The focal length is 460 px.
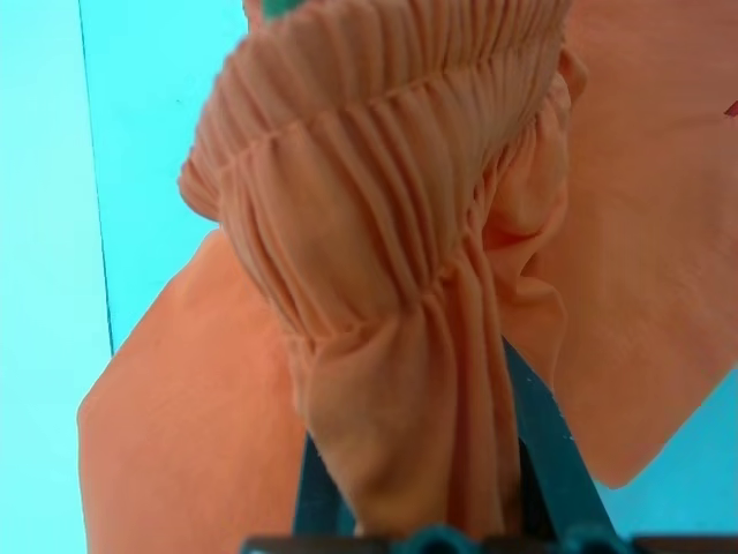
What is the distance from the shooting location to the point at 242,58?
0.067m

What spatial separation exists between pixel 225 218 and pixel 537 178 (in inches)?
2.66

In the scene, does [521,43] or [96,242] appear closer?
[521,43]

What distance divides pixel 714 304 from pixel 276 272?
0.120 metres

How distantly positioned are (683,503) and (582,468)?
0.087 m

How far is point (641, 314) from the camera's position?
0.397ft

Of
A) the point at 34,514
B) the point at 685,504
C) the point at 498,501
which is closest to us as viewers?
the point at 498,501

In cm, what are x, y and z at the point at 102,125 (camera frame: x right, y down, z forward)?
(-19.5, -11.2, 33.2)

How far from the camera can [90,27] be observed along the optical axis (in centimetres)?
36.7

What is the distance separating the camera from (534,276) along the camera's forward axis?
0.117m

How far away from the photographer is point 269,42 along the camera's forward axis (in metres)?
0.064

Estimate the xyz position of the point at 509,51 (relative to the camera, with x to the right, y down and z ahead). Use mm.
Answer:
(23, -37, 73)

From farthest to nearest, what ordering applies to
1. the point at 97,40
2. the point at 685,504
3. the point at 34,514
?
the point at 97,40, the point at 34,514, the point at 685,504

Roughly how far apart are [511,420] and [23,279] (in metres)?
0.377

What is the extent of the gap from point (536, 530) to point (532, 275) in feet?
0.222

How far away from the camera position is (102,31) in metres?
0.359

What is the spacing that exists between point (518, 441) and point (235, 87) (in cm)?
6.7

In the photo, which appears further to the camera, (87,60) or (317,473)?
(87,60)

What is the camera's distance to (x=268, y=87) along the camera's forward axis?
0.066 meters

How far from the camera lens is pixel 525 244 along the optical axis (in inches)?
4.03

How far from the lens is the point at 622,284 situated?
0.122m

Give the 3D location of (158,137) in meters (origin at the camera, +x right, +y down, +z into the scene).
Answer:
(-0.139, -0.093, 0.302)

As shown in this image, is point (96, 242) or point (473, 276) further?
point (96, 242)
